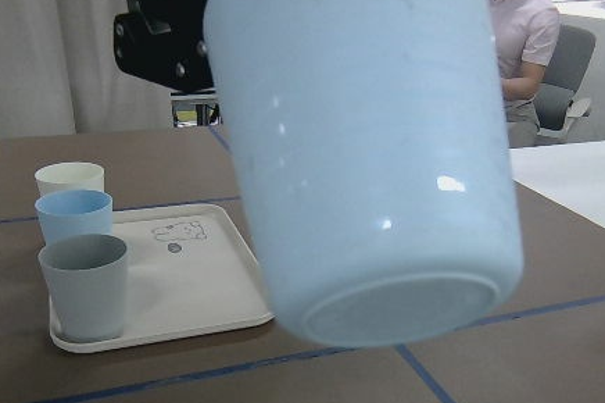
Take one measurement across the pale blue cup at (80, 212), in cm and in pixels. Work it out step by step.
Actual span: about 7.3 cm
Endpoints: (39, 220), (112, 207)
Apparent span = sqrt((112 - 39)^2 + (220 - 207)^2) = 74 px
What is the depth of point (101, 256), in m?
0.610
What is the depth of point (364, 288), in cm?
18.8
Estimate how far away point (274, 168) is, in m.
0.197
